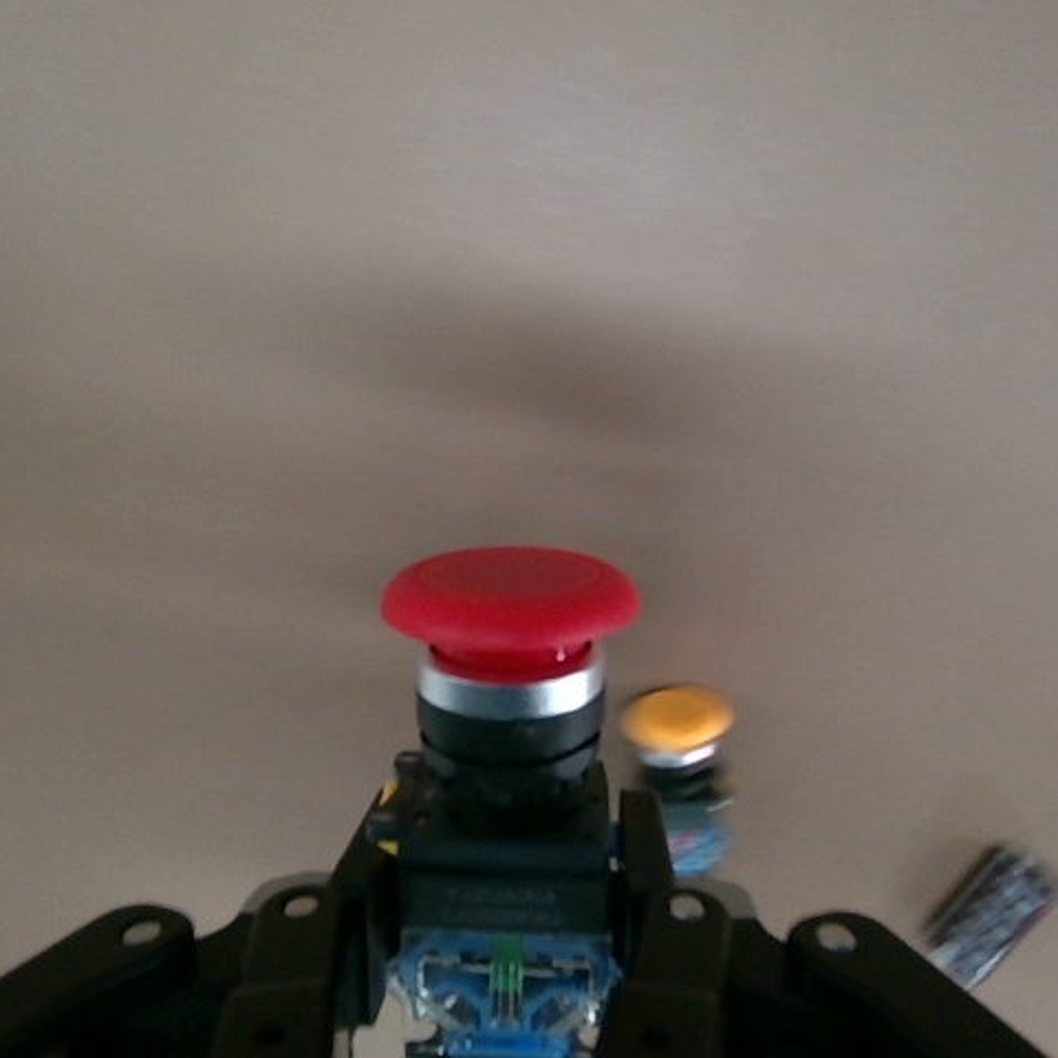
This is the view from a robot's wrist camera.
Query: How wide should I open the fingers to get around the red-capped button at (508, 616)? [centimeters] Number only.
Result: 4.1
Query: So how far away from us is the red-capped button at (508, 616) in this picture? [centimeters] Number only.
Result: 13.3
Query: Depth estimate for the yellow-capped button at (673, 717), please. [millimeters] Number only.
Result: 359
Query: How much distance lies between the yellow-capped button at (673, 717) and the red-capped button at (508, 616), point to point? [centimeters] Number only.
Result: 24.1
